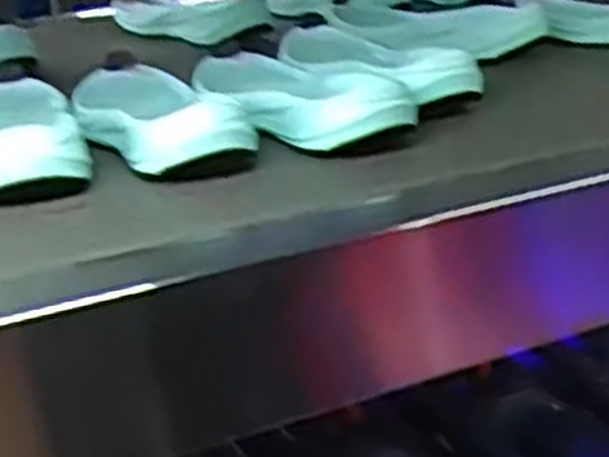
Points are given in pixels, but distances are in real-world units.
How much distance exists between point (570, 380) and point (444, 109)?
62.6cm

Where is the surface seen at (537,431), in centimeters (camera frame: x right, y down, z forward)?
(26.7, 23.3, 114.5)

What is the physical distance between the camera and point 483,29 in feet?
2.733

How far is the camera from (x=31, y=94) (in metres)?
0.710

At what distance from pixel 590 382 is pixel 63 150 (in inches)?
32.63

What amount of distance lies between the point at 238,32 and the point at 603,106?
341 millimetres

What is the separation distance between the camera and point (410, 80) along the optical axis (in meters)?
0.646

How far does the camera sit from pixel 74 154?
582 mm

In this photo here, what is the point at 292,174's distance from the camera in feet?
2.054

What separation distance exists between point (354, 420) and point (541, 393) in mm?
262

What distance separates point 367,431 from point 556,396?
267 mm

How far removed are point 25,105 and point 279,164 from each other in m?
0.208

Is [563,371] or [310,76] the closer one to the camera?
[310,76]

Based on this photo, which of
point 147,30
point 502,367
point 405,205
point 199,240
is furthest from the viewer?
point 502,367

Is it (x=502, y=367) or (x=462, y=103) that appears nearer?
(x=462, y=103)

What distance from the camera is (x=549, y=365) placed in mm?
1207

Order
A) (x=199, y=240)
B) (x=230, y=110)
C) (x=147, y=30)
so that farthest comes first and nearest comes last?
(x=147, y=30), (x=230, y=110), (x=199, y=240)

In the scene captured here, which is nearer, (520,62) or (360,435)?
(520,62)

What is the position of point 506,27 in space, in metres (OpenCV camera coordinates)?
(0.167, -0.166, 0.830)

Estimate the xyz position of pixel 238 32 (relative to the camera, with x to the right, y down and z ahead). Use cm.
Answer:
(-6.4, -18.8, 94.7)

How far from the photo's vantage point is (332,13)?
37.89 inches

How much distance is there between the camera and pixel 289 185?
0.625 metres

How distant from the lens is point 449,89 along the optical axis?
2.168ft
